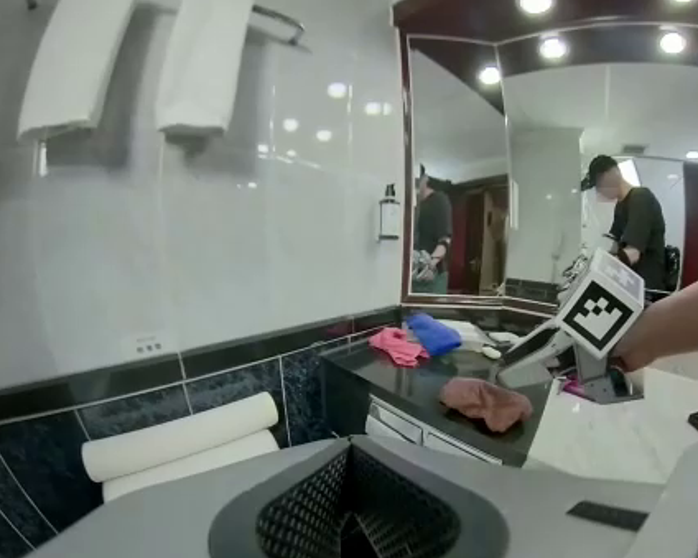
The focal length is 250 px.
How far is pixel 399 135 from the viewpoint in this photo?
0.79m

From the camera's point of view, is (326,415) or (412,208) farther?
(412,208)

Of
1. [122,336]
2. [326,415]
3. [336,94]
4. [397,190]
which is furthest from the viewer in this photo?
[397,190]

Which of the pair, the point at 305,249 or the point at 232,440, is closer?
the point at 232,440

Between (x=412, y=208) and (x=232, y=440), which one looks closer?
(x=232, y=440)

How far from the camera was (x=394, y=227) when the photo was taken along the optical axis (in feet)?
2.34

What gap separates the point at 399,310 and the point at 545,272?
0.69m

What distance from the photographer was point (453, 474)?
0.206 feet

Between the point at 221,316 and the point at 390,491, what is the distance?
0.50 metres

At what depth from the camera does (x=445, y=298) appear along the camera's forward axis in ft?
2.79

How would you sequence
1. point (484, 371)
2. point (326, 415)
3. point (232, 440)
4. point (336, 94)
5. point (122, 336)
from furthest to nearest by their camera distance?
1. point (326, 415)
2. point (336, 94)
3. point (484, 371)
4. point (232, 440)
5. point (122, 336)

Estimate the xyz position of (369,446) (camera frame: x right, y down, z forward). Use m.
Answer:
(0.009, 0.069, 0.089)

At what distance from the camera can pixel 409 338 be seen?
0.69 metres

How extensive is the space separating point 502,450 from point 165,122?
2.410 ft

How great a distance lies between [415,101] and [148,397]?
1.16m

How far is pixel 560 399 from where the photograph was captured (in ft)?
1.30

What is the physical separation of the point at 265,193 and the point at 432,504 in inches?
22.42

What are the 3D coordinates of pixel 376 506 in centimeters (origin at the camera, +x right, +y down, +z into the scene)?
(1.1, 8.9, 7.4)

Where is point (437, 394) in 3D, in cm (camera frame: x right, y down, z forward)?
(18.3, 23.5, 46.1)

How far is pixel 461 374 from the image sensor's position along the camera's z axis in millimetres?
540

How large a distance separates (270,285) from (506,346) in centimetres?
73.1

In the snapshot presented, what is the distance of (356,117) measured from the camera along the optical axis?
664 millimetres

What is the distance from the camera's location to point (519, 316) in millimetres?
773
